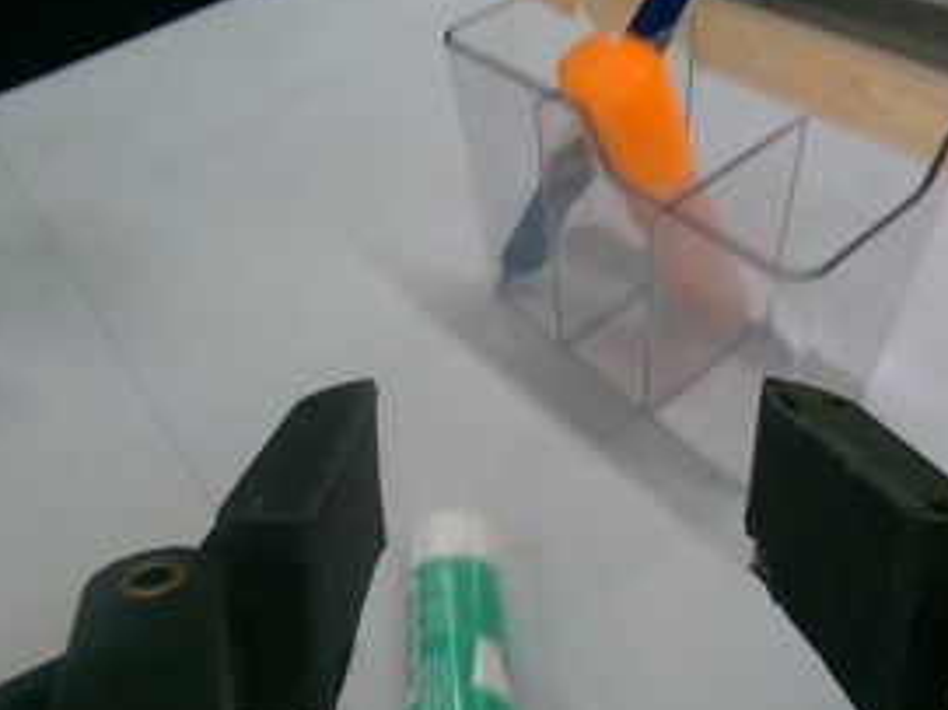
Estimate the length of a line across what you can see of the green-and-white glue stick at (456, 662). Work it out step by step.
Actual span ≈ 2.2 cm
Endpoints: (414, 662), (505, 662)
Apparent span = 505 − 414 = 91 px
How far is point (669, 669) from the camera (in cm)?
19.5
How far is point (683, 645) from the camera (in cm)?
19.8
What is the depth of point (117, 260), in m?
0.337
